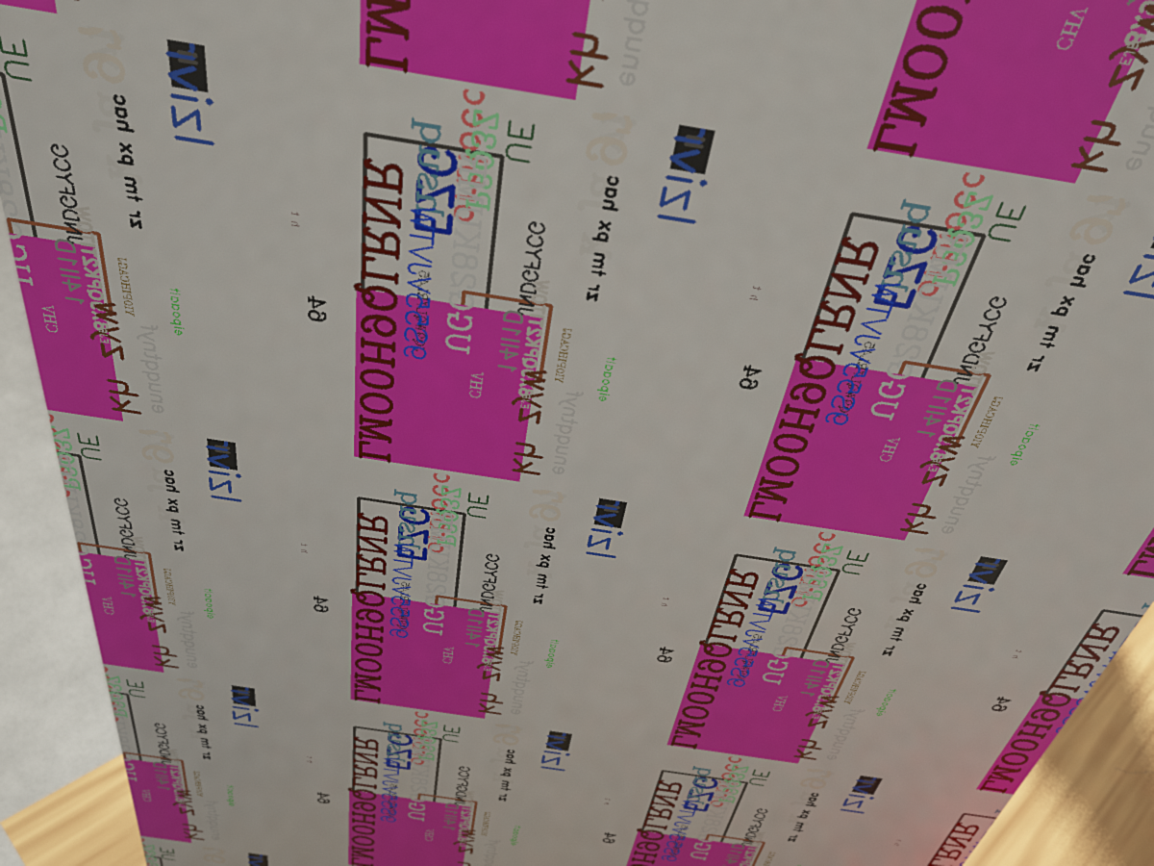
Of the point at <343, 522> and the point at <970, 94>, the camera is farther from the point at <343, 522>.
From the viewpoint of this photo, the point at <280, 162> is 5.6 inches away.
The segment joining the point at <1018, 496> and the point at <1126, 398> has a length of 0.9 inches.
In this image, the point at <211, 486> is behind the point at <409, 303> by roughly 1.0 inches.
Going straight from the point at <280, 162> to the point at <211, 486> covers 2.5 inches.
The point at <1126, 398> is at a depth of 6.2 inches.
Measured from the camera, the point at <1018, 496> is 6.7 inches away.
